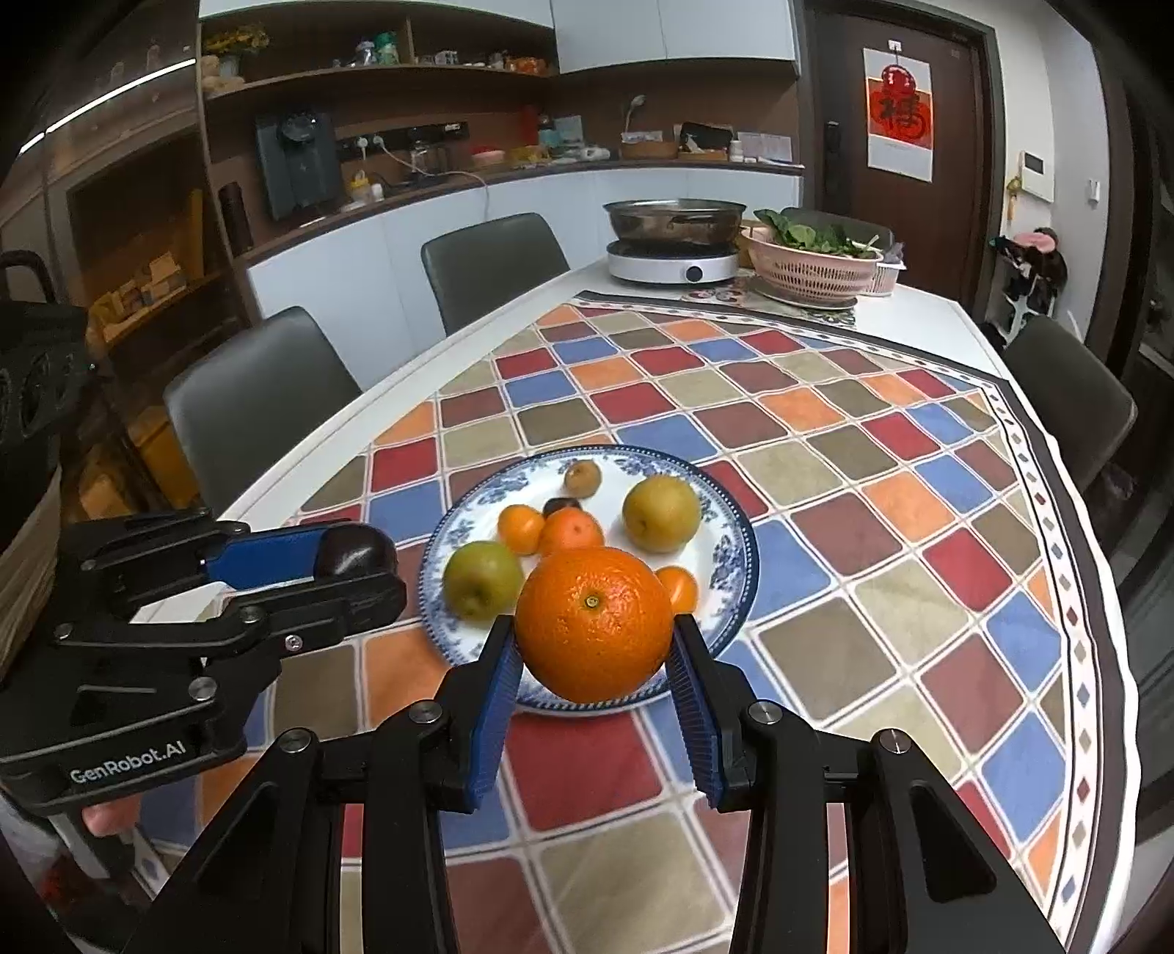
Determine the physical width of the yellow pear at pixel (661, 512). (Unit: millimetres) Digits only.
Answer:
51
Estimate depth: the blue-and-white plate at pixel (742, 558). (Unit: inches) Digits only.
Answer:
10.5
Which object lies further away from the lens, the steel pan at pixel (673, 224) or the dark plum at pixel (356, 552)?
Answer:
steel pan
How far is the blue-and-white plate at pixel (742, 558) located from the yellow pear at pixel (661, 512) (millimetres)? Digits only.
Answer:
59
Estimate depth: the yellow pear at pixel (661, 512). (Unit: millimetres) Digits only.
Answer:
266
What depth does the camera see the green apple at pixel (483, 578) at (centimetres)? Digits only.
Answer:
23.7
